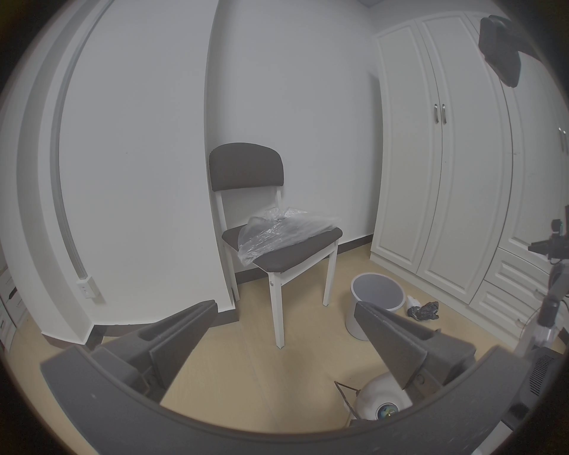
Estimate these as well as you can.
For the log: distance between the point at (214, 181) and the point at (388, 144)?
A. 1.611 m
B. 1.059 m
B
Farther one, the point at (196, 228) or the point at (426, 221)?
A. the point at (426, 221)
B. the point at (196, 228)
A
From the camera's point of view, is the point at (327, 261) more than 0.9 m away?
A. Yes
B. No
A
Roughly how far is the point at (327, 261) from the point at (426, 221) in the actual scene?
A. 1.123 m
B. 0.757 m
B
